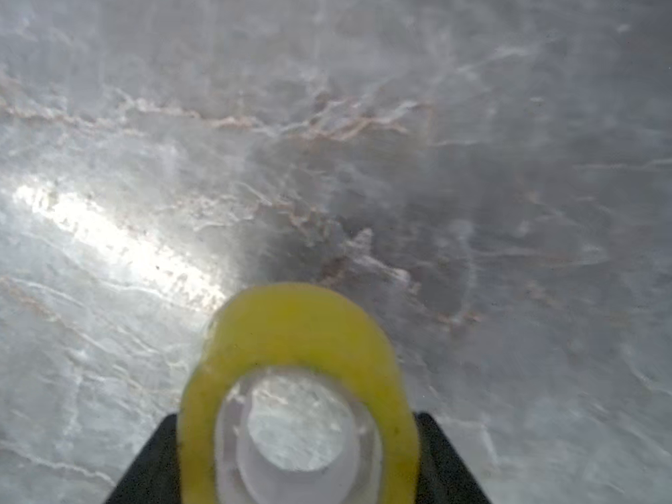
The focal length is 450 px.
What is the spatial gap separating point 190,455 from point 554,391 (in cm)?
9.9

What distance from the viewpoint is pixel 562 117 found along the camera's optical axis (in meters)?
0.113

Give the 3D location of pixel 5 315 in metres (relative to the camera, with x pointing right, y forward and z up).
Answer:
(-0.093, 0.121, -0.016)

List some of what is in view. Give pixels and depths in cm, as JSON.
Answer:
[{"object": "yellow-green tape roll", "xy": [299, 329], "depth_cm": 7.9}]

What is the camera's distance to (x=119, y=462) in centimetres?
13.5

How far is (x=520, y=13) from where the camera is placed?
4.14 inches

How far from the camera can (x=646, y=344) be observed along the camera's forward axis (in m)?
0.131

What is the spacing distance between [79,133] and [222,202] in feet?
0.133

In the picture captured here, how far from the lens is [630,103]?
11.3cm

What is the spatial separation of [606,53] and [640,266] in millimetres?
51

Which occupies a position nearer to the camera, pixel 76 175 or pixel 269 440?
pixel 76 175

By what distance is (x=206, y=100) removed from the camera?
107 mm

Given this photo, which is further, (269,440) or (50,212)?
(269,440)

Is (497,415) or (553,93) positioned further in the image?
(497,415)

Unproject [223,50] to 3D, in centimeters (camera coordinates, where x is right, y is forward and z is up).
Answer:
(-2.8, 10.4, 4.7)

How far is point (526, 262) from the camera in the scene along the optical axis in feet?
0.404

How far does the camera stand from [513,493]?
5.63 inches

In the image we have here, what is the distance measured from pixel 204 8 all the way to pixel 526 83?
80mm
